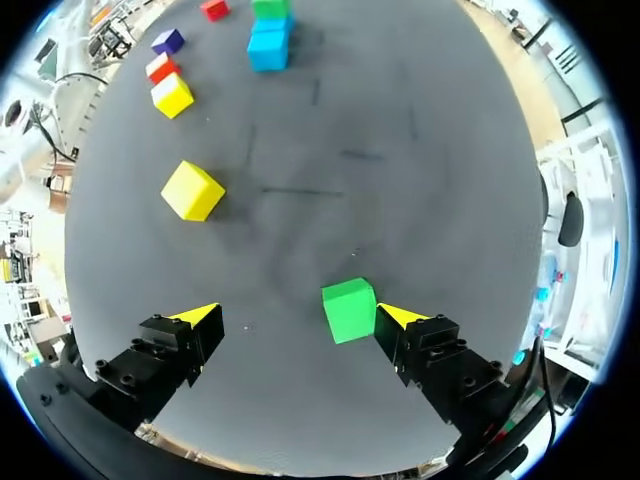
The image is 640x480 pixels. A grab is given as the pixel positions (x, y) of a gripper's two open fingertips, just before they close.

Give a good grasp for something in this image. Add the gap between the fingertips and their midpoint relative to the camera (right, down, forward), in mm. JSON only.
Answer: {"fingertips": [[177, 222], [227, 166]], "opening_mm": 60, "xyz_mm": [-80, -29, 145]}

